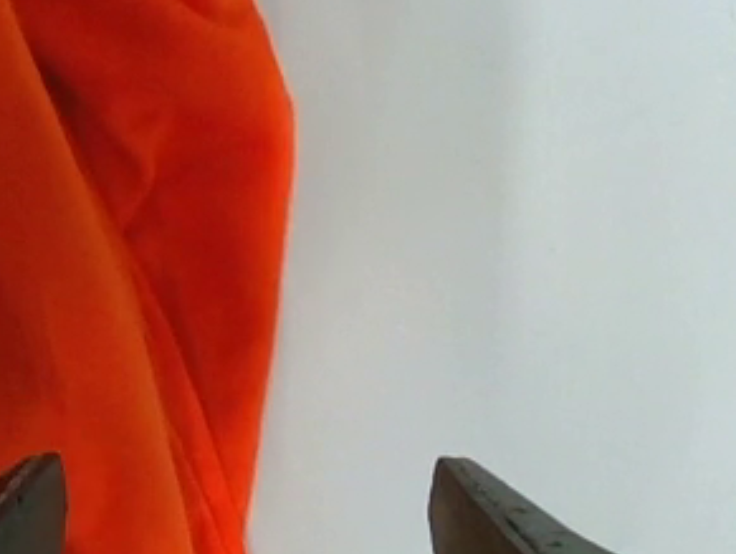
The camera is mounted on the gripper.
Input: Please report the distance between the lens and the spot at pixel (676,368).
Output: About 22.9 centimetres from the camera.
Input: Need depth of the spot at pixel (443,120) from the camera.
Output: The spot at pixel (443,120) sits about 20.5 centimetres away.
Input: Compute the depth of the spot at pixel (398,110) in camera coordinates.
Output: Somewhere near 20.3 centimetres.
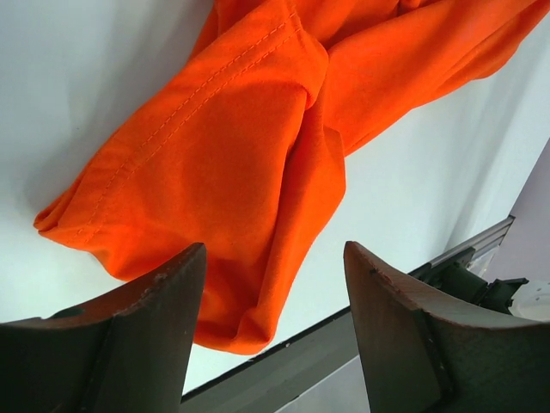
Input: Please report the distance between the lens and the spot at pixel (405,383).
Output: About 8.0 centimetres from the camera.
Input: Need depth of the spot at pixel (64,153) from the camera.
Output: The spot at pixel (64,153) sits about 14.9 centimetres away.
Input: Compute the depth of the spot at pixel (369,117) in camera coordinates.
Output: Somewhere near 23.4 centimetres.
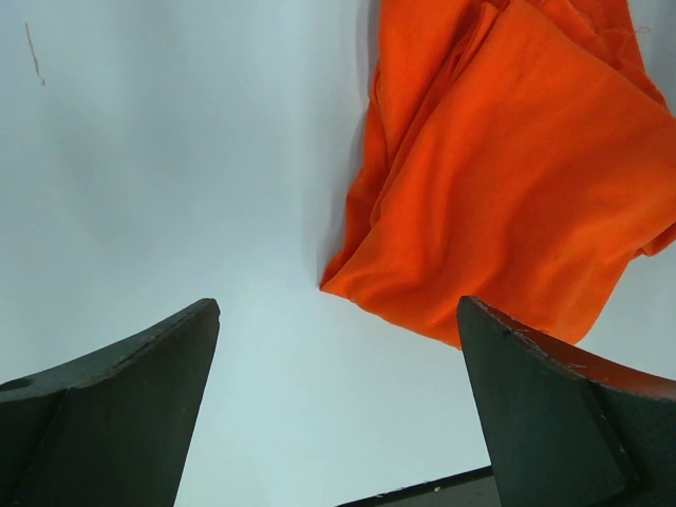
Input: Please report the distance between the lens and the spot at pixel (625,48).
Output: About 24.8 centimetres from the camera.
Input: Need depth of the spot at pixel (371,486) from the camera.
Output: The spot at pixel (371,486) sits about 31.8 centimetres away.
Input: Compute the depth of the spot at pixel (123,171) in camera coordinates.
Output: Somewhere near 20.5 centimetres.
